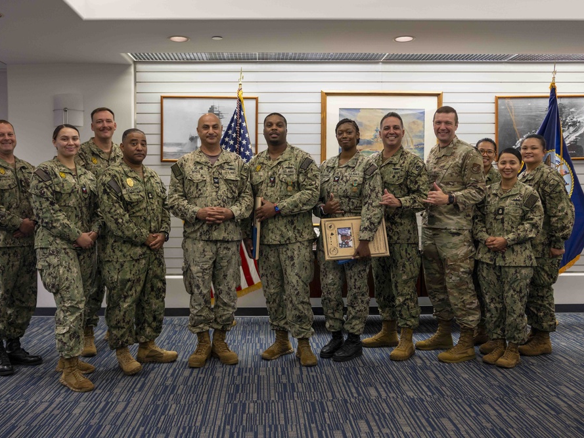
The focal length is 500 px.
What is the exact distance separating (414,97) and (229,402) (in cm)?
397

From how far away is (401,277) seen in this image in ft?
12.5

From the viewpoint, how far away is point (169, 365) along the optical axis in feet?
11.8

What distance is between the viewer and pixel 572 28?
4046 millimetres

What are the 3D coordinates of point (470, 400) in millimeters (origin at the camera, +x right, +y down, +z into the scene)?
(1050, 1074, 2975)

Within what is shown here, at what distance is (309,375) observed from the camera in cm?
338

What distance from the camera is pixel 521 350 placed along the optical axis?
3924 millimetres

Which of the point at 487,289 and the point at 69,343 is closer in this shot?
the point at 69,343

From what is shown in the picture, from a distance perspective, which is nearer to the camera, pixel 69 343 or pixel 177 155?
pixel 69 343

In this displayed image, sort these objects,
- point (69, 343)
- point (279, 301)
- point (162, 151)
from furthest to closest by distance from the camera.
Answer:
1. point (162, 151)
2. point (279, 301)
3. point (69, 343)

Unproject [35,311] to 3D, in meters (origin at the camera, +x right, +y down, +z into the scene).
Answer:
(-2.71, 0.98, 5.19)

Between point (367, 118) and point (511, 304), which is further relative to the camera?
point (367, 118)

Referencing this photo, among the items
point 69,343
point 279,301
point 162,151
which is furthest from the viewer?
point 162,151

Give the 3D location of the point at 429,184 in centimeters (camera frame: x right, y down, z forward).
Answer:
(103, -26, 377)

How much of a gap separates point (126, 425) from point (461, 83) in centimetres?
484

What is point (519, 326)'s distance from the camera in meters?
3.55

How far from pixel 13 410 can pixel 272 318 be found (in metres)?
1.74

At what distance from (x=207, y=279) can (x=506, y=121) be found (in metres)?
3.94

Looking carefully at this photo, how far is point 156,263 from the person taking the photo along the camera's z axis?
11.4 ft

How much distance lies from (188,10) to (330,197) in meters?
1.76

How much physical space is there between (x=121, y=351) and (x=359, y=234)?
1.84 m

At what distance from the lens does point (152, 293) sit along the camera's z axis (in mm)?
3485

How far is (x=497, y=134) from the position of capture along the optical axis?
18.3 ft
